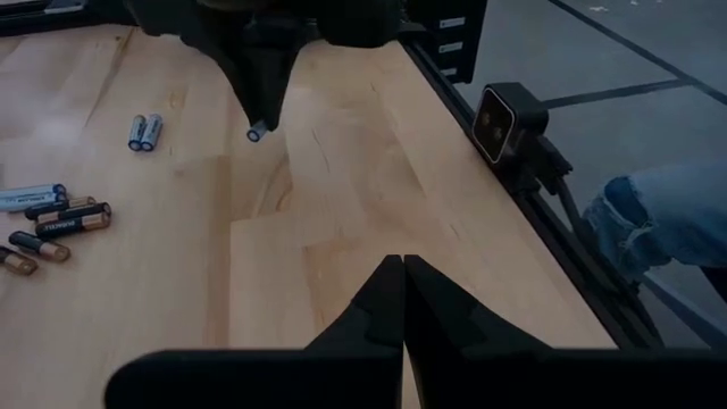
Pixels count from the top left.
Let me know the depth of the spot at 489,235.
~23.8 centimeters
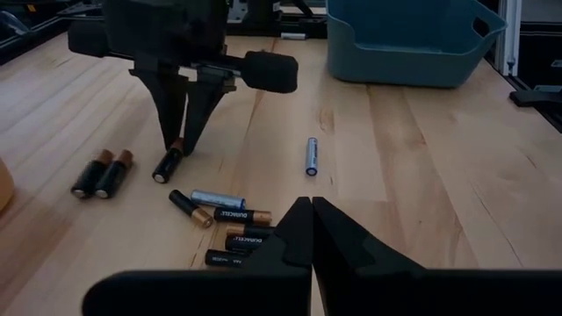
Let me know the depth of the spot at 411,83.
~36.4 centimeters
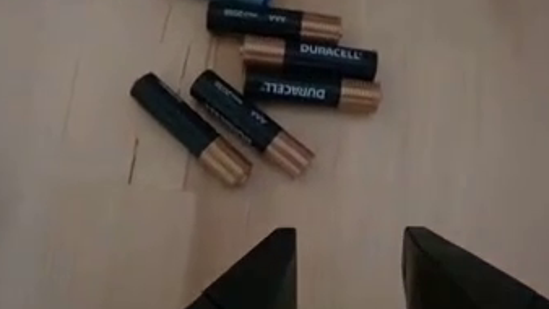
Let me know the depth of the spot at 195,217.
~16.2 centimeters
